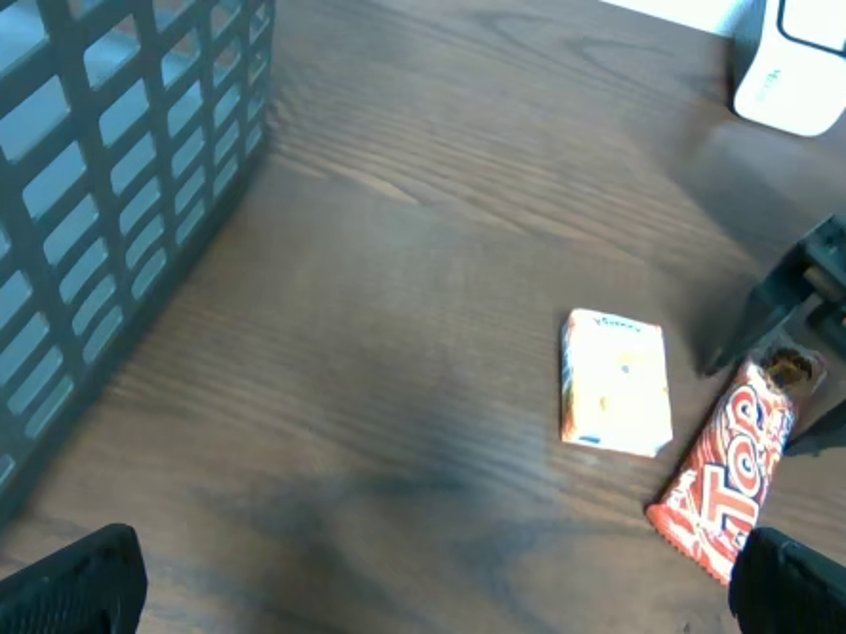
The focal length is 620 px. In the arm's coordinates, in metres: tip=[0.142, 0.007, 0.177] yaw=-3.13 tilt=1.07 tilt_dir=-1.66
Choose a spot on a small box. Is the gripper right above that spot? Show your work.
Small box: at (614, 368)
Spot straight below the gripper: below the image
Error right in the image ≈ 0.125 m
Error up in the image ≈ 0.148 m
Image right, in the arm's axes = (cos(yaw), sin(yaw)) = (cos(-3.13), sin(-3.13)) = (-1.000, -0.012)
Image up, in the arm's axes = (-sin(yaw), cos(yaw)) = (0.012, -1.000)
Move = error right × image right + error up × image up = 0.125 × (-1.000, -0.012) + 0.148 × (0.012, -1.000) = (-0.123, -0.149) m
New position = tip + move = (0.142, 0.007) + (-0.123, -0.149) = (0.019, -0.142) m
Length of the move = √((-0.123)² + (-0.149)²) = 0.193 m
Lined up (within 0.02 m)? 0.193 ≥ 0.02, so no
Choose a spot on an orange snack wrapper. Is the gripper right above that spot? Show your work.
Orange snack wrapper: at (704, 515)
Spot straight below the gripper: below the image
Error right in the image ≈ 0.168 m
Error up in the image ≈ 0.077 m
Image right, in the arm's axes = (cos(yaw), sin(yaw)) = (cos(-3.13), sin(-3.13)) = (-1.000, -0.012)
Image up, in the arm's axes = (-sin(yaw), cos(yaw)) = (0.012, -1.000)
Move = error right × image right + error up × image up = 0.168 × (-1.000, -0.012) + 0.077 × (0.012, -1.000) = (-0.167, -0.079) m
New position = tip + move = (0.142, 0.007) + (-0.167, -0.079) = (-0.025, -0.072) m
Length of the move = √((-0.167)² + (-0.079)²) = 0.185 m
Lined up (within 0.02 m)? 0.185 ≥ 0.02, so no
